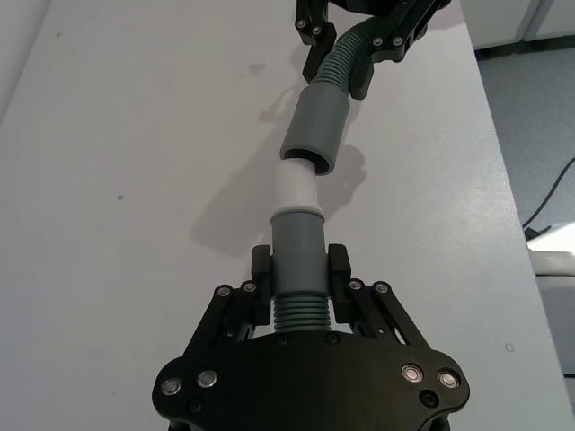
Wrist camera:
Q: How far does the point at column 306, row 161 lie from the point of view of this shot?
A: Approx. 19.0 centimeters.
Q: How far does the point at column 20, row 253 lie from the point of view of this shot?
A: Approx. 31.7 centimeters.
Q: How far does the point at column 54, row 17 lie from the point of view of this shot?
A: Approx. 49.8 centimeters.
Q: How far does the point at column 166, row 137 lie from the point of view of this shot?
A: Approx. 36.7 centimeters.
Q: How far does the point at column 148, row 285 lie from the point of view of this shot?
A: Approx. 28.8 centimeters.
